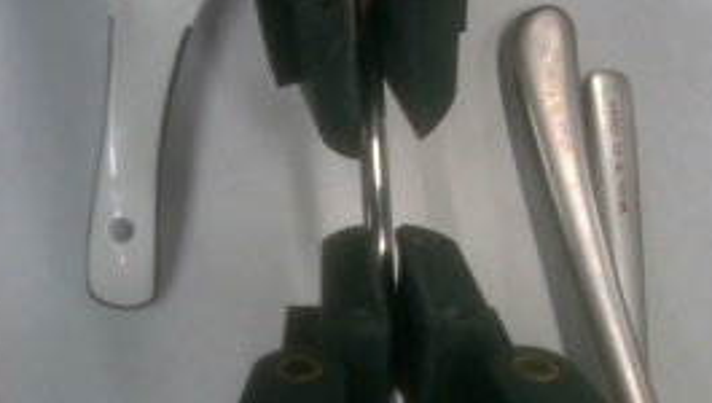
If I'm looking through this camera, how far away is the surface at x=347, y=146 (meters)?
around 0.120 m
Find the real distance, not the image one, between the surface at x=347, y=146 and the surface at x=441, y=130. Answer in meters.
around 0.044 m
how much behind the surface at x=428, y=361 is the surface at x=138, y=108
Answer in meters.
around 0.066 m
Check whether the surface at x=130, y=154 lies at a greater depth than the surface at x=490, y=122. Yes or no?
no
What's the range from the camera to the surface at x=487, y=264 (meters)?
around 0.155 m
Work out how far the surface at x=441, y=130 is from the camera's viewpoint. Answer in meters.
around 0.156 m
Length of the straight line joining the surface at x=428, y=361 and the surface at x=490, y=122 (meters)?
around 0.099 m
